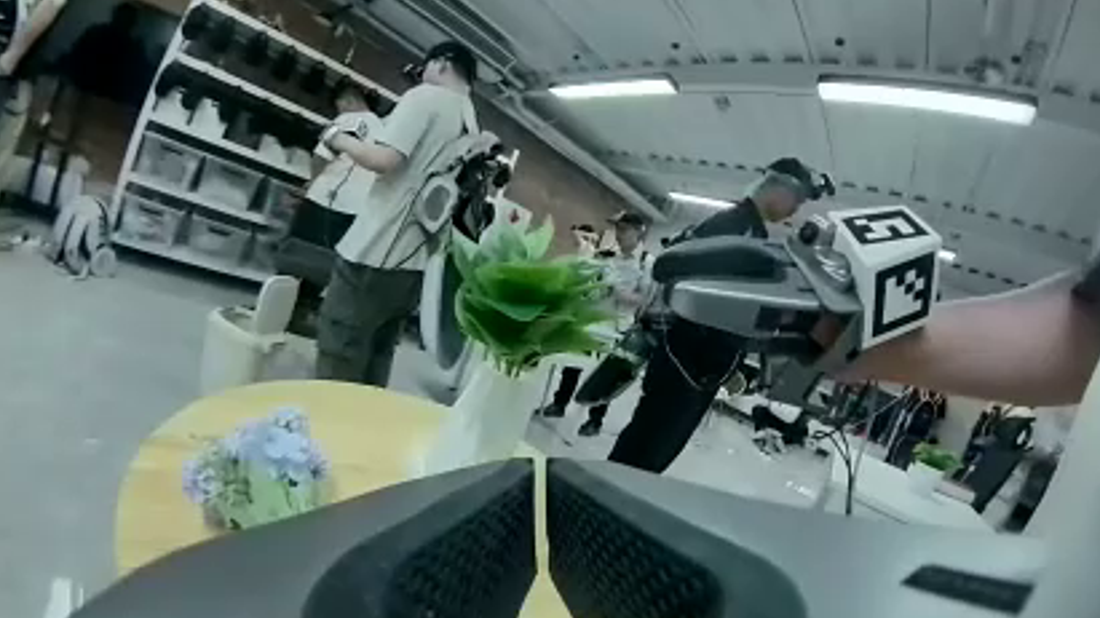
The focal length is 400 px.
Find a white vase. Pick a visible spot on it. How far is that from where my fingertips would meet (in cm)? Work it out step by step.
Where the fingertips would meet: at (559, 449), depth ≈ 11.0 cm
White vase: at (485, 426), depth ≈ 31.5 cm
Forward = object depth − fingertip depth = 31.5 − 11.0 = 20.5 cm
Right of the fingertips ≈ -4.5 cm
Down from the fingertips ≈ 8.0 cm
Total distance = √(forward² + right² + down²) = √(20.5² + (-4.5)² + 8.0²) = 22.5 cm
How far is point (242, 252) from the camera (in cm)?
260.9
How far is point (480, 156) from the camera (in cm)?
134.2
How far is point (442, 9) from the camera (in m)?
2.93
